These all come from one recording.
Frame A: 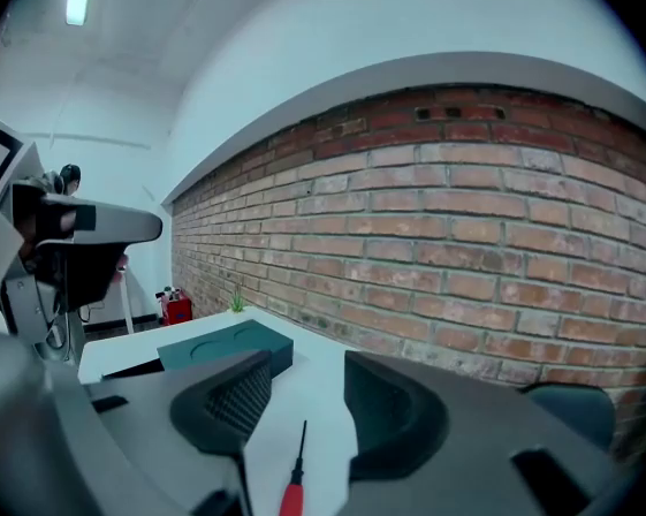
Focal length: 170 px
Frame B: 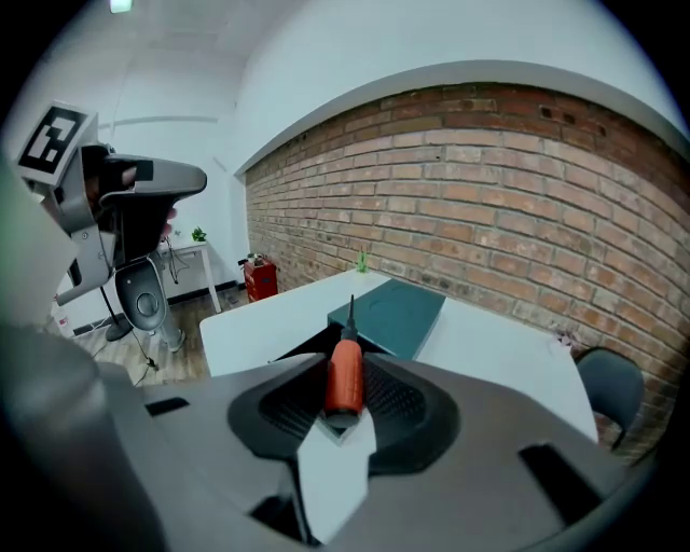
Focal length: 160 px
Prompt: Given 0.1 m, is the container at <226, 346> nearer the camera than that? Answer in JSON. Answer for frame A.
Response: {"estimate": false}

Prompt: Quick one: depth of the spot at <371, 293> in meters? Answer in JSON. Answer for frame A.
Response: {"estimate_m": 0.418}

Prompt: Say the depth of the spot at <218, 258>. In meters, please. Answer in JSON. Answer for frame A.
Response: {"estimate_m": 0.841}

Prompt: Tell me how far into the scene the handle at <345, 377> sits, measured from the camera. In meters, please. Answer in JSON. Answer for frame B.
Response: {"estimate_m": 0.097}

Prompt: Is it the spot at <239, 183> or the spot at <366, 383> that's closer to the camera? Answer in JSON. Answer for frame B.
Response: {"estimate": "spot at <366, 383>"}

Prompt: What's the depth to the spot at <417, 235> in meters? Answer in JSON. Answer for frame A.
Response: {"estimate_m": 0.362}

